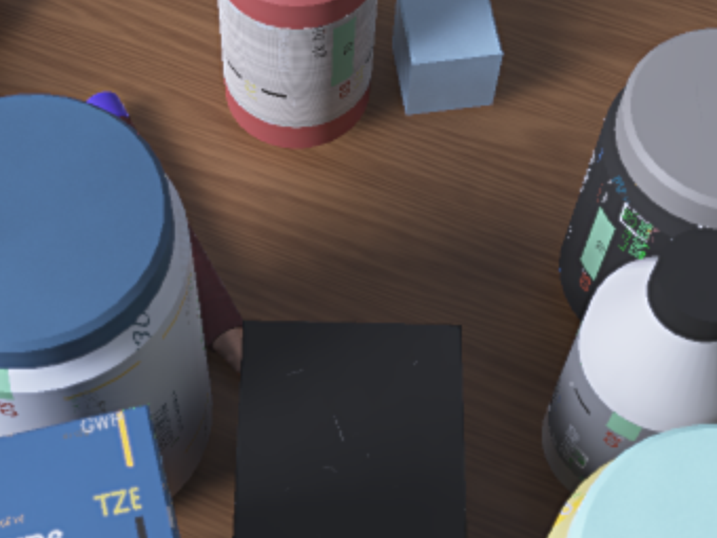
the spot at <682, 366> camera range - 16.2 in.
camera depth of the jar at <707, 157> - 17.3 in.
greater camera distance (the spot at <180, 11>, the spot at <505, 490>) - The spot at <180, 11>.
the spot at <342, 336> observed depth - 17.3 in.
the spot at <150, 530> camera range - 12.6 in.
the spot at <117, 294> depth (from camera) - 14.4 in.
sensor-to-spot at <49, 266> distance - 14.6 in.
